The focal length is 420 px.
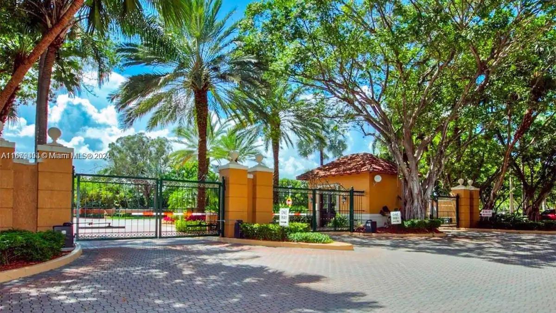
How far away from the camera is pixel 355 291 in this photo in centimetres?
698

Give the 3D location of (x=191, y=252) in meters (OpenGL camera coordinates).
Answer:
(-2.24, -2.49, -10.98)

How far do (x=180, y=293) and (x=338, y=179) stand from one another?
16.7m

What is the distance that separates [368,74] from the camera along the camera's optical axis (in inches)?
707

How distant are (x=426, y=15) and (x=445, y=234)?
1029 cm

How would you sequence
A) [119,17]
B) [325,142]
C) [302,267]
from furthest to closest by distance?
[325,142], [119,17], [302,267]

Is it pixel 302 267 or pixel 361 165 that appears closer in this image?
pixel 302 267

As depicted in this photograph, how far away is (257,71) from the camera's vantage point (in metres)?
18.0

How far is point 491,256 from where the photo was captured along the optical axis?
12.0 meters

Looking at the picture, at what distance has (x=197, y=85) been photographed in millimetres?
18094

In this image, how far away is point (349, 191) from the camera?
18766mm

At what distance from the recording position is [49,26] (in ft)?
34.6

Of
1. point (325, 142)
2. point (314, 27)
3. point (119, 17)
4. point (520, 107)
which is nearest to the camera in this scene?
point (119, 17)

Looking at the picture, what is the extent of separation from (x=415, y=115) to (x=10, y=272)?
15.6 m

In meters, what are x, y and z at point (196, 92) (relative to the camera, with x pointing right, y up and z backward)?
(-3.57, 2.79, -18.50)

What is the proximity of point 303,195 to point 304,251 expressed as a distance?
602 centimetres

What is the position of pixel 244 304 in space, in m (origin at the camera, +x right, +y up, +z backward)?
(-0.47, -2.09, -6.00)

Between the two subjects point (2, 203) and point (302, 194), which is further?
point (302, 194)

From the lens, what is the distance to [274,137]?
22.3m

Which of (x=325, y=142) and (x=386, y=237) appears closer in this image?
(x=386, y=237)

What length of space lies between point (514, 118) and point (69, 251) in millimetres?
22305

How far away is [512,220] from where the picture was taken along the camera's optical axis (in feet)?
76.3

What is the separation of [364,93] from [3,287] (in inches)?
592
